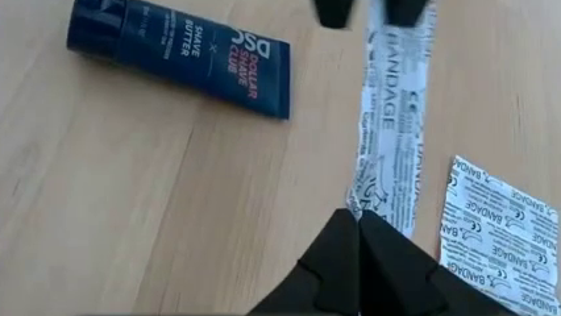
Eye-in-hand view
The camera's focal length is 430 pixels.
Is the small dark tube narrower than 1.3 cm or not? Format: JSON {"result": false}
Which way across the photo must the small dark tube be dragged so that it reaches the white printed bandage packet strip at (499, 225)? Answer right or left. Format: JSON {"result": "right"}
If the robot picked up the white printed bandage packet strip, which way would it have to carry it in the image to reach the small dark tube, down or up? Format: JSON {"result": "up"}
